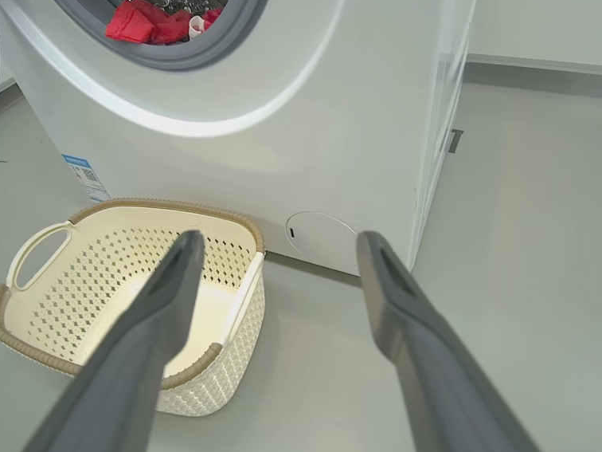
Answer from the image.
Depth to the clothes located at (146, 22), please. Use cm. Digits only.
43.7
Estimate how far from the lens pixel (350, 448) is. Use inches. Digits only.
16.0
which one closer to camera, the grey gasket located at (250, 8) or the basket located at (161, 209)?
grey gasket
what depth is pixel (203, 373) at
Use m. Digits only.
0.359
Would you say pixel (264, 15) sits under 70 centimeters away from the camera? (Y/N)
Y
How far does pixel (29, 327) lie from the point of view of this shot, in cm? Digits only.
41.9
